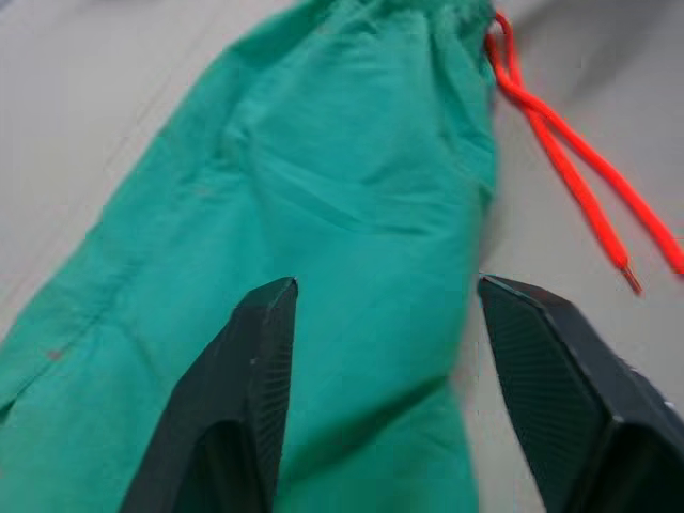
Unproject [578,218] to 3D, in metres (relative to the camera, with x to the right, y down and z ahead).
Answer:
(0.112, -0.017, 0.196)

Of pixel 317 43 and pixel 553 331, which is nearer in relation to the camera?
pixel 553 331

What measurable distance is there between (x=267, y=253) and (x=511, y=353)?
0.115 meters

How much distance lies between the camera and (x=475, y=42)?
0.243 metres

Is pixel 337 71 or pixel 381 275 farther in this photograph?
pixel 337 71

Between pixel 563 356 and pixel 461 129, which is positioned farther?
pixel 461 129

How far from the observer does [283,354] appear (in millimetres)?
83

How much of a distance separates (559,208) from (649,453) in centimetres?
16.8

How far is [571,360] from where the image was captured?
64 millimetres

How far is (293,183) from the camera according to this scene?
0.603 ft

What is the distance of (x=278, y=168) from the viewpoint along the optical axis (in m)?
0.194

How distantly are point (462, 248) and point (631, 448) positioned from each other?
0.103 m

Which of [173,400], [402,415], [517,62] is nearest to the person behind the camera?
[173,400]

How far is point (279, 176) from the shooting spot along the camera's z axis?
7.39 inches

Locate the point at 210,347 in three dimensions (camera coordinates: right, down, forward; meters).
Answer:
(-0.022, 0.015, 0.069)

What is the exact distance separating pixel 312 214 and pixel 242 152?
7.4cm

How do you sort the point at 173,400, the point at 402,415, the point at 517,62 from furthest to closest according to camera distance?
1. the point at 517,62
2. the point at 402,415
3. the point at 173,400

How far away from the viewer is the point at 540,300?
76mm

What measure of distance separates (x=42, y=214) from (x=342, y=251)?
0.250 meters

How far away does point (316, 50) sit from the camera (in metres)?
0.245

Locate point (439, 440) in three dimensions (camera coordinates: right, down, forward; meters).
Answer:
(0.033, 0.063, 0.141)

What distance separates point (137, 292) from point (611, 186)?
0.769ft

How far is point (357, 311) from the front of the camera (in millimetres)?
143
